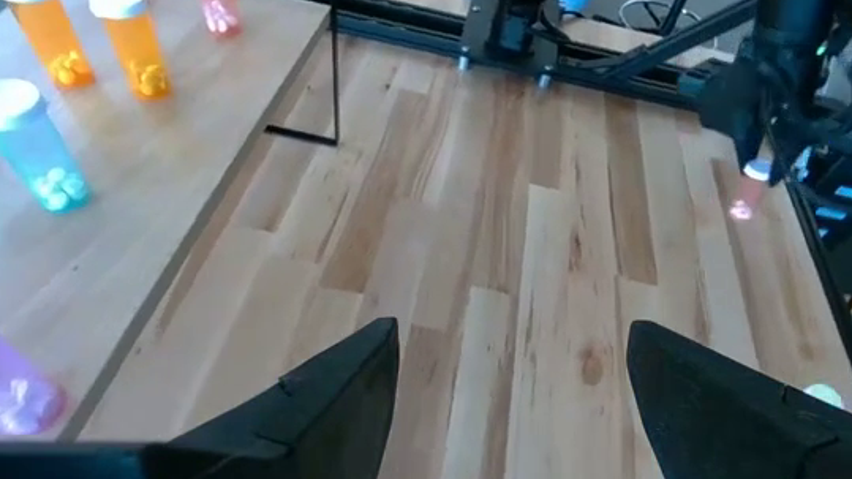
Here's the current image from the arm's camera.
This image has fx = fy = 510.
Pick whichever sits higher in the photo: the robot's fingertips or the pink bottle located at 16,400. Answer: In the photo, the robot's fingertips appear higher than the pink bottle located at 16,400.
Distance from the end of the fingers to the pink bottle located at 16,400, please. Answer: About 20.0 cm straight-line.
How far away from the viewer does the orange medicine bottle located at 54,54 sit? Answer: Estimated at 30.3 cm.
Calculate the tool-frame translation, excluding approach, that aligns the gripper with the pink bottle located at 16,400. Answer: The sideways and vertical offset from the gripper's axis to the pink bottle located at 16,400 is 18.1 cm left and 5.9 cm down.
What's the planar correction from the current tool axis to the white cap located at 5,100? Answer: Move 21.5 cm left and 4.4 cm up to align with the white cap located at 5,100.
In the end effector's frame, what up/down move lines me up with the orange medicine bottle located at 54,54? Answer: The gripper's vertical error to the orange medicine bottle located at 54,54, expressed in its own frame, is 6.5 cm up.
